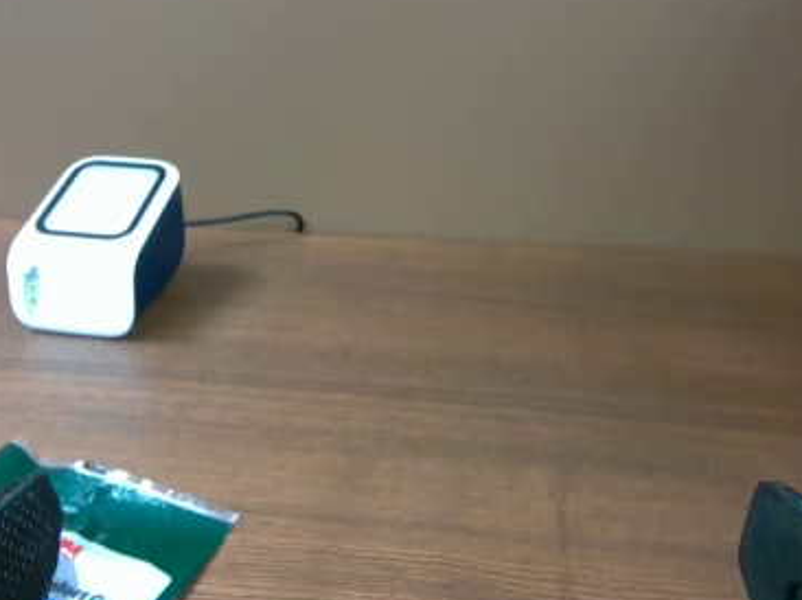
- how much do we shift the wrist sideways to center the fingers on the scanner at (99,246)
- left: 19.8 cm
